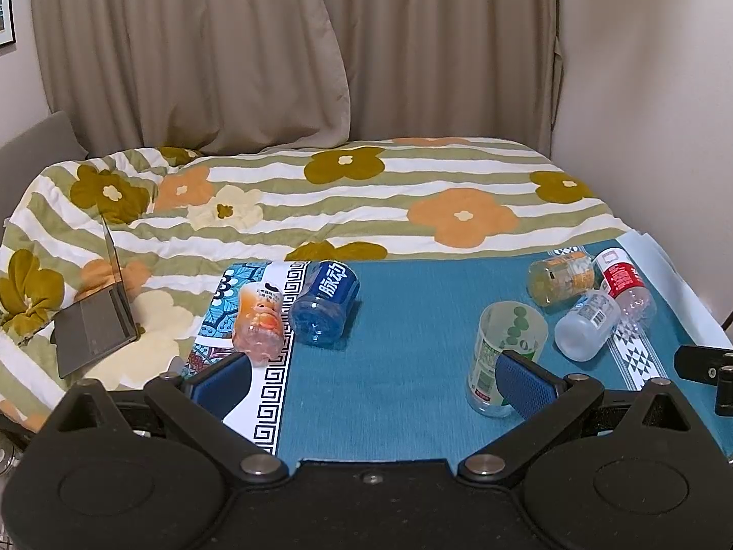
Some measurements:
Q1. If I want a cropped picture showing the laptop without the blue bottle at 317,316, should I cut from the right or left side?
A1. Right

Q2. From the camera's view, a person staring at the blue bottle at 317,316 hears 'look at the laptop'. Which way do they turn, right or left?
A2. Left

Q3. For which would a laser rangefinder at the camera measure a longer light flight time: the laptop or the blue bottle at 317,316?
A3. The laptop

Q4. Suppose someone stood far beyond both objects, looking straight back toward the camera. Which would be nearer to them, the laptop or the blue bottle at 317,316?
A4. The laptop

